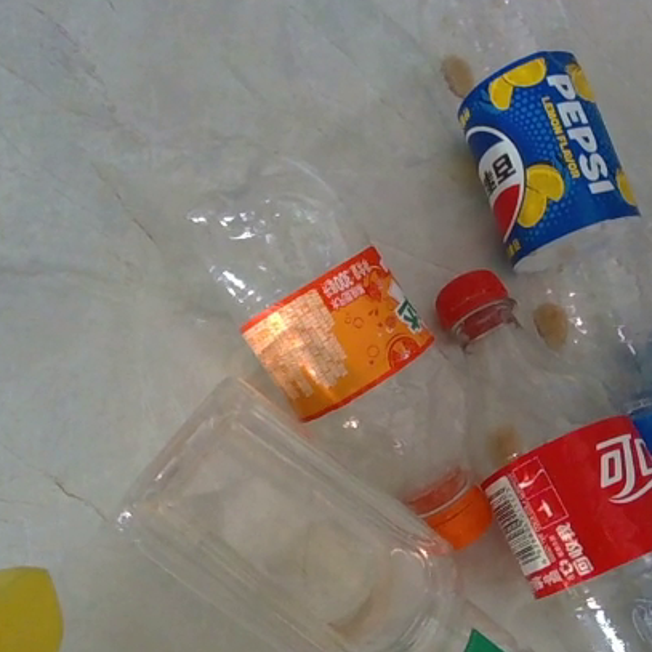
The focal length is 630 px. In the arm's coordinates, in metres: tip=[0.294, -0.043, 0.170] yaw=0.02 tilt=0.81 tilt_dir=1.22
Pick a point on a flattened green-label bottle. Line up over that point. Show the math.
Flattened green-label bottle: at (330, 571)
Spot straight below the gripper: (250, 576)
Offset right in the picture ≈ 0.024 m
Offset up in the picture ≈ 0.001 m
Picture right, in the arm's axes = (cos(yaw), sin(yaw)) = (cos(0.02), sin(0.02)) = (1.000, 0.020)
Picture up, in the arm's axes = (-sin(yaw), cos(yaw)) = (-0.020, 1.000)
Move = offset right × picture right + offset up × picture up = 0.024 × (1.000, 0.020) + 0.001 × (-0.020, 1.000) = (0.024, 0.001) m
Target = tip + move = (0.294, -0.043) + (0.024, 0.001) = (0.318, -0.042) m
Length of the move = √(0.024² + 0.001²) = 0.024 m
Lined up already (within 0.02 m)? 0.024 ≥ 0.02, so no
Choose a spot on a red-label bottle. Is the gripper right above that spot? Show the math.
Red-label bottle: at (593, 507)
Spot straight below the gripper: (250, 576)
Offset right in the picture ≈ 0.107 m
Offset up in the picture ≈ 0.020 m
Picture right, in the arm's axes = (cos(yaw), sin(yaw)) = (cos(0.02), sin(0.02)) = (1.000, 0.020)
Picture up, in the arm's axes = (-sin(yaw), cos(yaw)) = (-0.020, 1.000)
Move = offset right × picture right + offset up × picture up = 0.107 × (1.000, 0.020) + 0.020 × (-0.020, 1.000) = (0.107, 0.022) m
Target = tip + move = (0.294, -0.043) + (0.107, 0.022) = (0.401, -0.021) m
Length of the move = √(0.107² + 0.022²) = 0.109 m
Lined up (within 0.02 m)? 0.109 ≥ 0.02, so no
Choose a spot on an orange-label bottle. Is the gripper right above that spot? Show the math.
Orange-label bottle: at (337, 334)
Spot straight below the gripper: (250, 576)
Offset right in the picture ≈ 0.025 m
Offset up in the picture ≈ 0.076 m
Picture right, in the arm's axes = (cos(yaw), sin(yaw)) = (cos(0.02), sin(0.02)) = (1.000, 0.020)
Picture up, in the arm's axes = (-sin(yaw), cos(yaw)) = (-0.020, 1.000)
Move = offset right × picture right + offset up × picture up = 0.025 × (1.000, 0.020) + 0.076 × (-0.020, 1.000) = (0.023, 0.076) m
Target = tip + move = (0.294, -0.043) + (0.023, 0.076) = (0.317, 0.033) m
Length of the move = √(0.023² + 0.076²) = 0.079 m
Lined up (within 0.02 m)? 0.079 ≥ 0.02, so no
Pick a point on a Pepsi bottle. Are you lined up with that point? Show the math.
Pepsi bottle: at (545, 154)
Spot straight below the gripper: (250, 576)
Offset right in the picture ≈ 0.109 m
Offset up in the picture ≈ 0.159 m
Picture right, in the arm's axes = (cos(yaw), sin(yaw)) = (cos(0.02), sin(0.02)) = (1.000, 0.020)
Picture up, in the arm's axes = (-sin(yaw), cos(yaw)) = (-0.020, 1.000)
Move = offset right × picture right + offset up × picture up = 0.109 × (1.000, 0.020) + 0.159 × (-0.020, 1.000) = (0.106, 0.161) m
Target = tip + move = (0.294, -0.043) + (0.106, 0.161) = (0.400, 0.118) m
Length of the move = √(0.106² + 0.161²) = 0.193 m
Lined up (within 0.02 m)? 0.193 ≥ 0.02, so no
